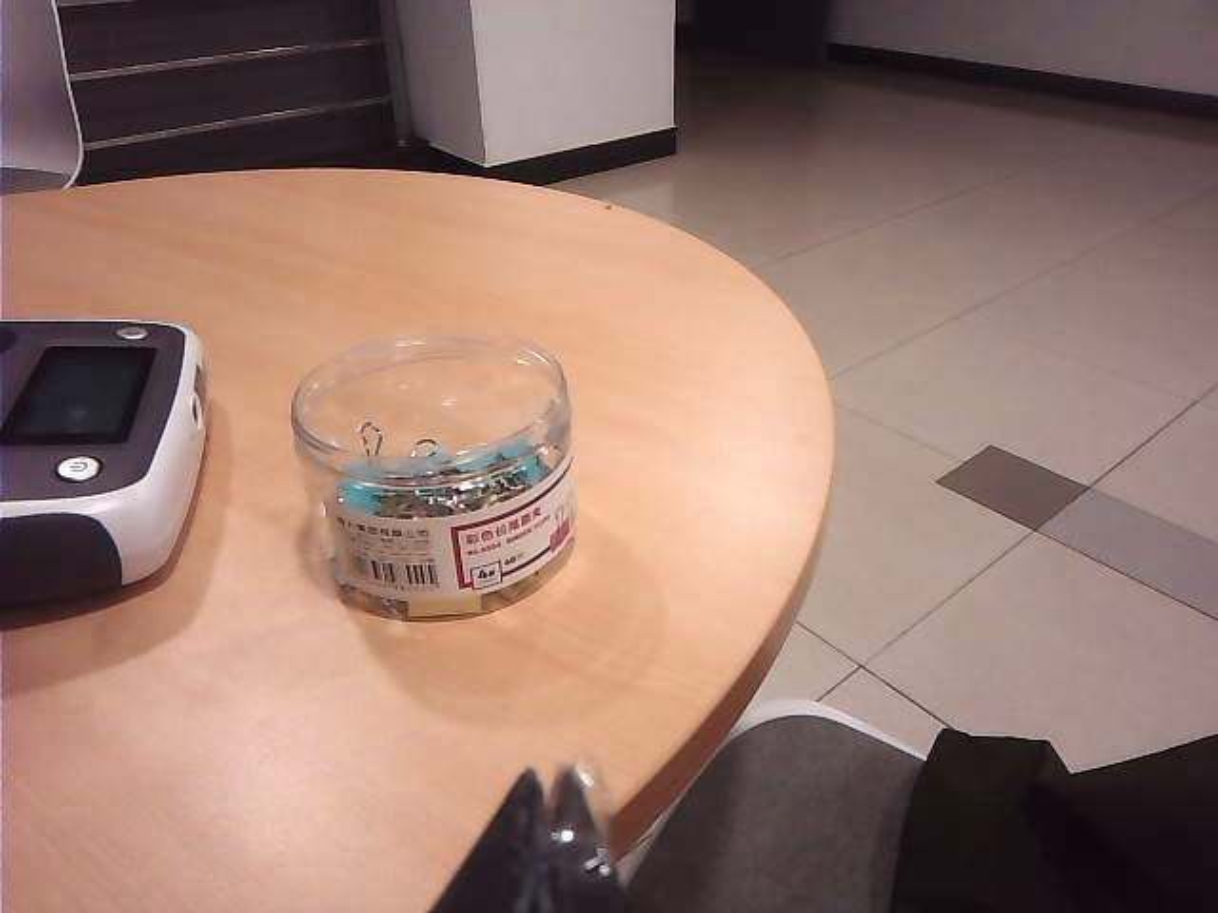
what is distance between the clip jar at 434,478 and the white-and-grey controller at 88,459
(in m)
0.136 meters.
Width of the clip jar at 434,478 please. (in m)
0.091 meters.
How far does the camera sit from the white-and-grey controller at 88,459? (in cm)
31.4 centimeters.
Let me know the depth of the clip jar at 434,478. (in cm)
28.0 centimeters.
